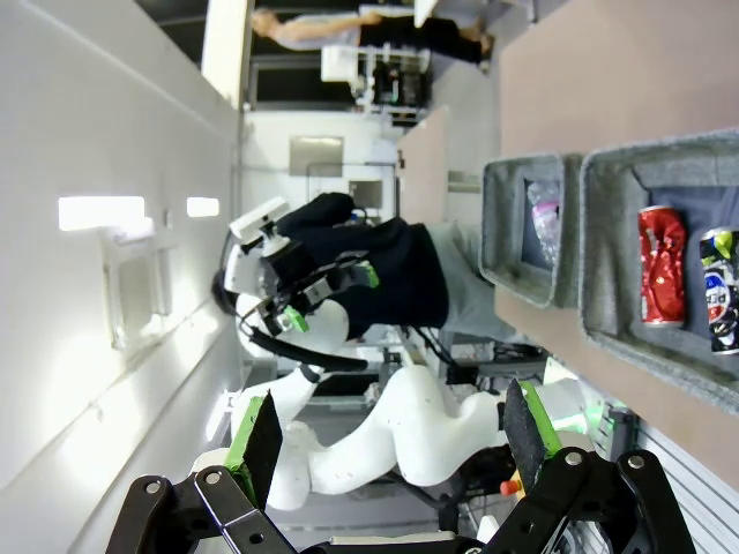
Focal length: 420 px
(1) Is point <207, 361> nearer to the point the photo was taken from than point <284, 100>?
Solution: Yes
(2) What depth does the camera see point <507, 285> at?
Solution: 2.3 feet
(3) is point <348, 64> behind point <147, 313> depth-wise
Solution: Yes
